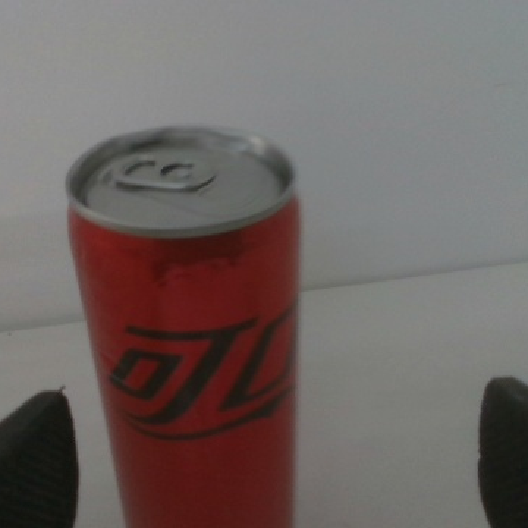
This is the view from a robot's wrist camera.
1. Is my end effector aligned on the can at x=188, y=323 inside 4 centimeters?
Yes
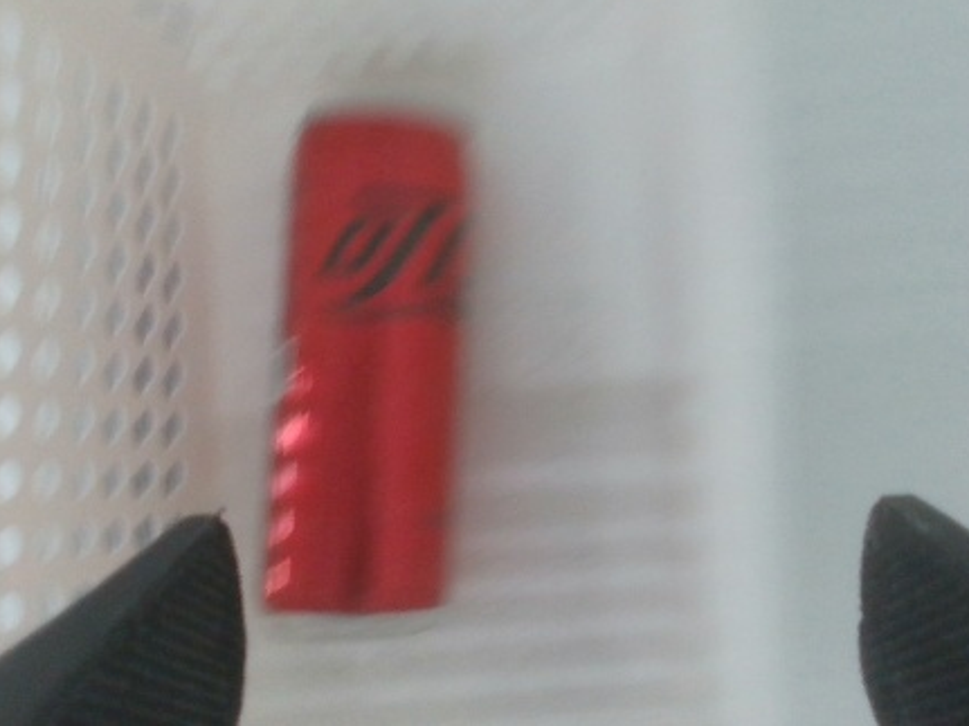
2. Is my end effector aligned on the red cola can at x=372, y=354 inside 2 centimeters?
No
